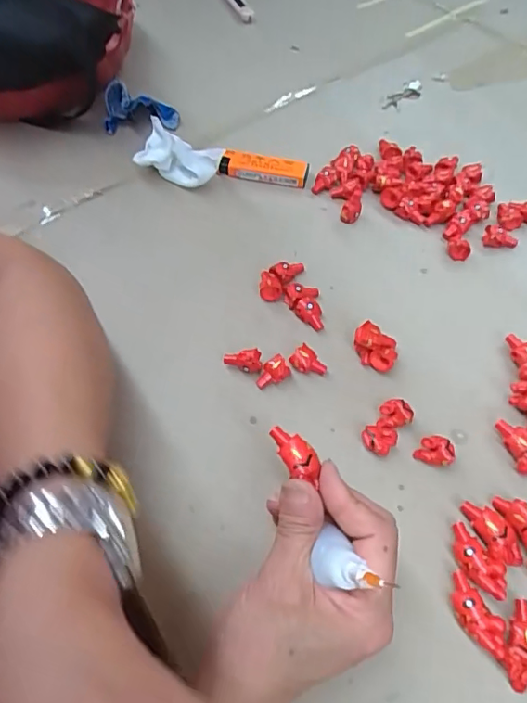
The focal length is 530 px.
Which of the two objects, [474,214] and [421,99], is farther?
[421,99]

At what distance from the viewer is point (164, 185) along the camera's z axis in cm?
46.2

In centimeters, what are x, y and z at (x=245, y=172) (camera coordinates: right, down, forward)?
(-1.5, -15.3, 45.2)

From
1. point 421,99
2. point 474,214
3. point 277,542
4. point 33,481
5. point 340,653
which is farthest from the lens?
point 421,99

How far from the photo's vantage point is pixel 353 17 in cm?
62.5

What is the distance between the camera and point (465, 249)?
0.41 meters

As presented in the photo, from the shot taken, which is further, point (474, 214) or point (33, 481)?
point (474, 214)

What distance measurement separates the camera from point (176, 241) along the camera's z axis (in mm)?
440

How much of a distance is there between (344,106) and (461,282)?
0.25 m

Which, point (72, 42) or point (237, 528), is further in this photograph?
point (72, 42)

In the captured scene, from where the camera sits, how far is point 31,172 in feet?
1.55

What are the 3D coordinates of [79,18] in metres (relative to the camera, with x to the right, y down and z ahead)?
(-0.159, -0.288, 0.457)

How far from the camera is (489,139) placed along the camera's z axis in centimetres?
49.8

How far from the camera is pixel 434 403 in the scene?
0.36 meters

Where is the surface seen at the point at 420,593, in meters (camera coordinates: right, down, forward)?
(0.089, 0.136, 0.298)

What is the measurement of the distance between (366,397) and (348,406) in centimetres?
1.4

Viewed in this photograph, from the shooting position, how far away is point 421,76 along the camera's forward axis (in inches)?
20.23

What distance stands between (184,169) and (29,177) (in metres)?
0.14

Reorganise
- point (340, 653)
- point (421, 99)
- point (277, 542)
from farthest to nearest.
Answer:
point (421, 99)
point (277, 542)
point (340, 653)

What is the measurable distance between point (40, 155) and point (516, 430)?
0.46 m

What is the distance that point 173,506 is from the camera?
0.33 m

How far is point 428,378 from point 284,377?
10.2 centimetres

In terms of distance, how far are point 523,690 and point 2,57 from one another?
0.57 m
